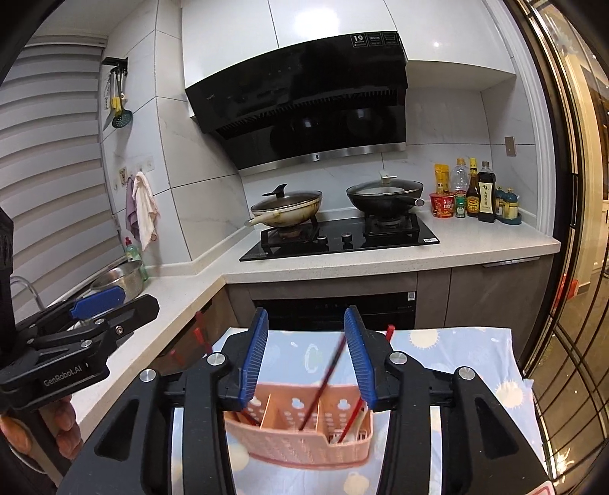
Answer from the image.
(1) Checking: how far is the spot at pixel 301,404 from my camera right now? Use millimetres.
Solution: The depth is 259 mm.
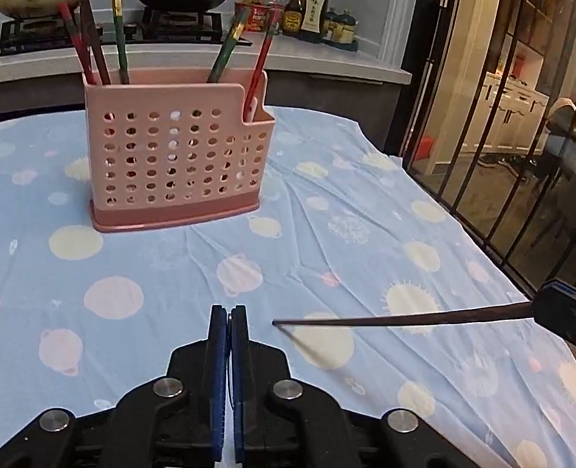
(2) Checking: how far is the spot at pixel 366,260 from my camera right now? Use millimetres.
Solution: The depth is 384 mm.
